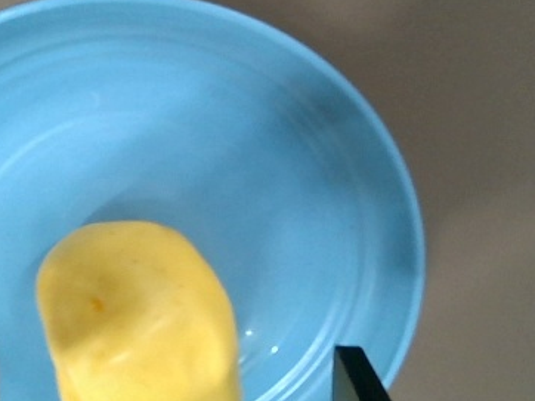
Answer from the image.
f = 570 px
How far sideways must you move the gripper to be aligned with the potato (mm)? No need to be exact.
9 millimetres left
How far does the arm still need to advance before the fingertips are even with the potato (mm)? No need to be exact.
approximately 9 millimetres
